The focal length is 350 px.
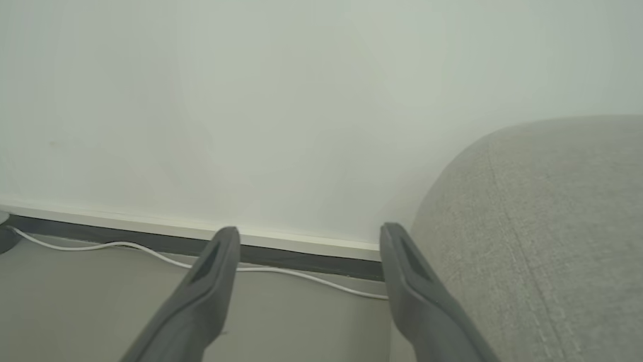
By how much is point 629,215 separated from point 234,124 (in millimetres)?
427

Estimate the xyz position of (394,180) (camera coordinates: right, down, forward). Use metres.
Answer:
(0.099, -0.001, 0.485)

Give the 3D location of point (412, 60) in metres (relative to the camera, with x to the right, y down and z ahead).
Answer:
(0.099, -0.132, 0.397)

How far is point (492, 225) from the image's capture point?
18.6cm

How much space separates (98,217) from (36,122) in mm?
192

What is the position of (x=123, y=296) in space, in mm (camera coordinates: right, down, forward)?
(-334, 194, 555)

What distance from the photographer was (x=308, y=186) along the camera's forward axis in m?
0.516

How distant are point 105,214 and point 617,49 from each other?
77.7 cm

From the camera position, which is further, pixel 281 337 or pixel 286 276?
pixel 286 276

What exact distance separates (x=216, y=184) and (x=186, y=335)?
0.495m

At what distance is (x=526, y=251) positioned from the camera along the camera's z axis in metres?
0.157

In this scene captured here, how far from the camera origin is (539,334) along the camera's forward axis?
0.410 feet

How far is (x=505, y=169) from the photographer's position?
0.218 meters

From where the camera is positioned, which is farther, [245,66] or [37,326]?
[37,326]

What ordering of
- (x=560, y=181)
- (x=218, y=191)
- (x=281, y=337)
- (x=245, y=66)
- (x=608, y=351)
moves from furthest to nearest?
(x=218, y=191), (x=281, y=337), (x=245, y=66), (x=560, y=181), (x=608, y=351)

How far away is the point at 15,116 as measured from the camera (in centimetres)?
54.5

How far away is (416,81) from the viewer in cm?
40.7

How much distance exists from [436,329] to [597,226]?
12.4 centimetres

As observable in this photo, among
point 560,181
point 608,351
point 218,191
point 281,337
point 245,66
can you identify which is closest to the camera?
point 608,351

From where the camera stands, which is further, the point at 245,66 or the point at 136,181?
the point at 136,181

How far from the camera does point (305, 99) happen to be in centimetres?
44.4

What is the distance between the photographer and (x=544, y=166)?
0.667 feet

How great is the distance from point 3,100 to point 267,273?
0.513 metres
